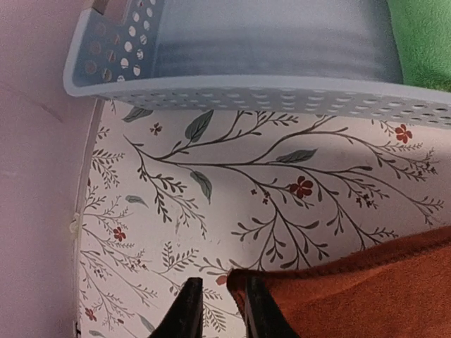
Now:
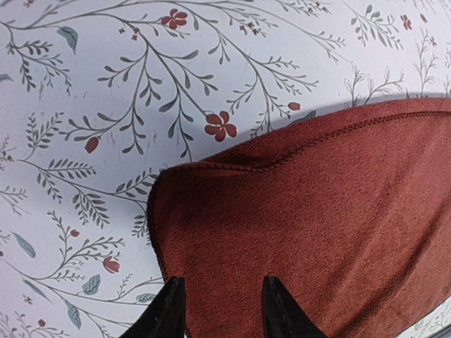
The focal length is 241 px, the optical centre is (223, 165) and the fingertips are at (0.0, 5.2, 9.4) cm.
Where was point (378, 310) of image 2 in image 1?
out of view
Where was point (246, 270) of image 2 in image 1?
out of view
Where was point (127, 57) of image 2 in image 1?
[258, 219]
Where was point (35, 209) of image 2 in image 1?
[163, 306]
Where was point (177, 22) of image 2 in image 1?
[304, 191]
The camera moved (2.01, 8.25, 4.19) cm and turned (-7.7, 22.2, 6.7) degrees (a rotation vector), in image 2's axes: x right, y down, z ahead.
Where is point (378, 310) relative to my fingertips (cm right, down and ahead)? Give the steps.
In image 1: out of view, so can't triangulate
Depth by eye ≈ 16.0 cm
Right of the camera ≈ 14.2 cm
Down from the camera ≈ 13.2 cm
From the fingertips = (right, down, depth) - fingertips = (14.2, 13.2, 16.0) - (0.0, 5.2, 9.4) = (14.2, 8.0, 6.6) cm
Between the fingers? no
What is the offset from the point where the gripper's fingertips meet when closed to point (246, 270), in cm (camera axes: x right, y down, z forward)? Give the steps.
In image 1: out of view, so can't triangulate
Depth by eye ≈ 14.9 cm
Right of the camera ≈ 1.6 cm
Down from the camera ≈ 6.9 cm
From the fingertips = (right, down, depth) - fingertips = (1.6, 6.9, 14.9) - (0.0, 5.2, 9.4) = (1.6, 1.7, 5.5) cm
Between the fingers? no
